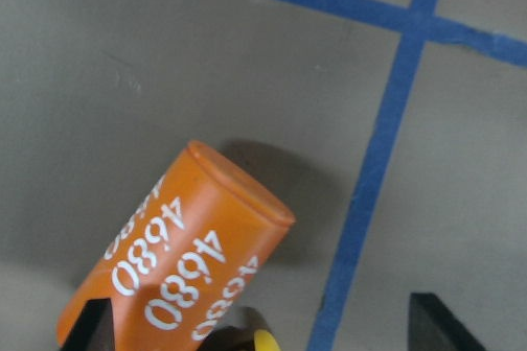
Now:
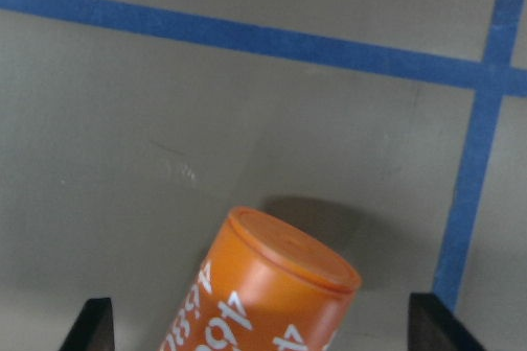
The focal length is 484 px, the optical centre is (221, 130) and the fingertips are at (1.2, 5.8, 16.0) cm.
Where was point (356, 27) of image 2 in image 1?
out of view
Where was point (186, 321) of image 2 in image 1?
[133, 221]
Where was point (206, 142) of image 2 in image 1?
[154, 58]
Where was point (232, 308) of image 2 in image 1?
[172, 211]
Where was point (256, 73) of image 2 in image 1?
out of view
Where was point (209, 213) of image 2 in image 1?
[152, 129]
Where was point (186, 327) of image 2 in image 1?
[131, 225]
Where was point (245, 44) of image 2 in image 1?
out of view
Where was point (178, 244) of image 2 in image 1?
[124, 158]
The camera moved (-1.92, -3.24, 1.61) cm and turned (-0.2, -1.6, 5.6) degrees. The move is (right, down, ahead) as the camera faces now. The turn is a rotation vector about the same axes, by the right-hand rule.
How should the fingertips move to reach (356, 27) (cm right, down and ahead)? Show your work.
In image 1: out of view, so can't triangulate
Depth by eye ≈ 17.6 cm
Right of the camera = (x - centre x) · depth / focal length = (356 - 221) · 17.6 / 484 = 4.9 cm
Down from the camera = (y - centre y) · depth / focal length = (27 - 130) · 17.6 / 484 = -3.7 cm
From the fingertips = (right, down, depth) - fingertips = (4.9, -3.7, 17.6) - (1.2, 5.8, 16.0) = (3.7, -9.5, 1.6) cm
If I closed now, would that point be between the fingertips? no
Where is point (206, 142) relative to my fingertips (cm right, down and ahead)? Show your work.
In image 1: (154, 58)
Lens distortion: small
With the camera's turn undone = (154, 58) rotated by (0.2, 1.6, -5.6) degrees = (161, 63)
Disparity in y = 63 - 142 = -79 px
Pixels from centre = 63 - 130 = -67 px
Depth = (focal length · move down - pixels from centre · move ahead) / disparity = (484 · (-3.24) - (-67) · 1.61) / (-79) = (-1568.16 - (-107.87)) / (-79) = -1460.29 / (-79) = 18.5 cm
Right of the camera = (x - centre x) · depth / focal length = (206 - 221) · 18.5 / 484 = -0.6 cm
Down from the camera = (y - centre y) · depth / focal length = (142 - 130) · 18.5 / 484 = 0.5 cm
From the fingertips = (right, down, depth) - fingertips = (-0.6, 0.5, 18.5) - (1.2, 5.8, 16.0) = (-1.8, -5.3, 2.5) cm
If I closed now, would that point be between the fingertips? no
